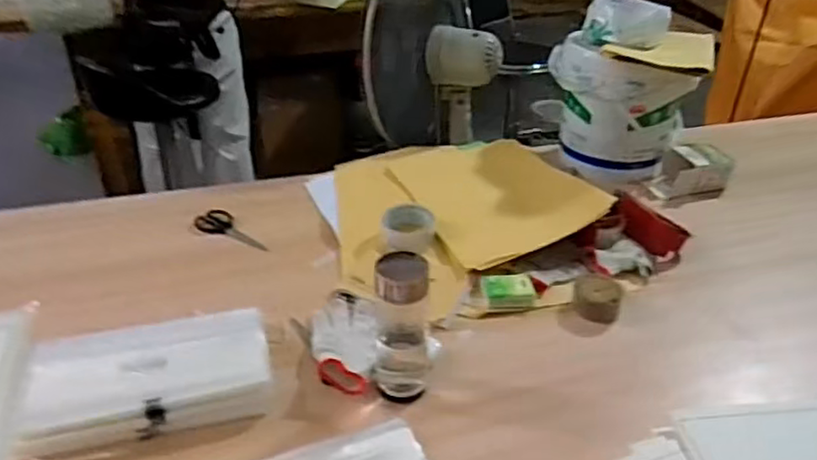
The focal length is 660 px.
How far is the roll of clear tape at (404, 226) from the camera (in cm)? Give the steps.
Opposite edges: (381, 230), (435, 230)
Real span ≈ 9.2 cm
Apparent span = 435 - 381 = 54 px
Depth = focal length * real span / apparent span = 660 * 9.2 / 54 = 112.4 cm
